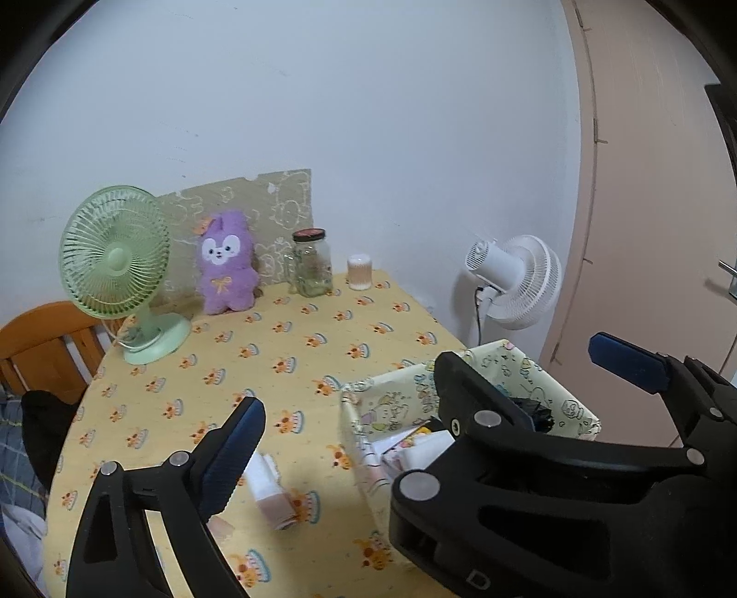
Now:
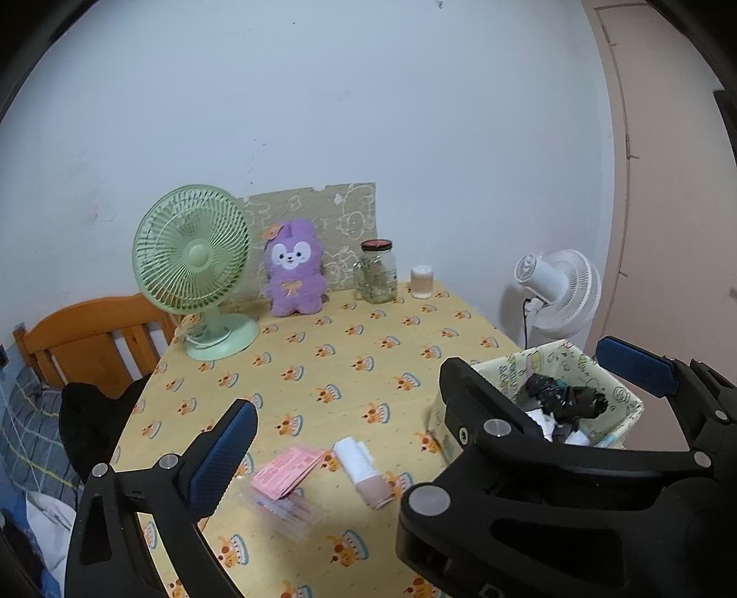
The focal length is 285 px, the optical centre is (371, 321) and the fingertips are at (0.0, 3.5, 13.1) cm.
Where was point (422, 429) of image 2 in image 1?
[336, 442]
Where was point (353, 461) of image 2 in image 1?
[256, 477]
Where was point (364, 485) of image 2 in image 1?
[264, 504]
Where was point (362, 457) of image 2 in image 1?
[266, 473]
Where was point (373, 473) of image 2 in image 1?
[277, 491]
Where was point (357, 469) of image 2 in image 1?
[259, 486]
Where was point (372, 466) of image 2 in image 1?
[277, 482]
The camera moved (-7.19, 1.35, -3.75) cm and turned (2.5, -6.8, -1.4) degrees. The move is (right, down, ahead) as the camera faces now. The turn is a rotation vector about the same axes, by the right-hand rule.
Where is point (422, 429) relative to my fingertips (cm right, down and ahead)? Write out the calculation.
In image 1: (336, 442)
Lens distortion: too large to triangulate
Depth ≈ 33.6 cm
Right of the camera ≈ 6.4 cm
Down from the camera ≈ 13.6 cm
From the fingertips = (right, down, depth) − fingertips = (6.4, 13.6, 33.6) − (0.0, 3.5, 13.1) = (6.4, 10.1, 20.5) cm
If I closed now, would that point be between the fingertips? no
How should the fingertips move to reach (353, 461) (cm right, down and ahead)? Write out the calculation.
In image 1: (256, 477)
Lens distortion: too large to triangulate
Depth ≈ 28.2 cm
Right of the camera ≈ -1.9 cm
Down from the camera ≈ 15.1 cm
From the fingertips = (right, down, depth) − fingertips = (-1.9, 15.1, 28.2) − (0.0, 3.5, 13.1) = (-1.9, 11.6, 15.1) cm
If I closed now, would that point be between the fingertips? no
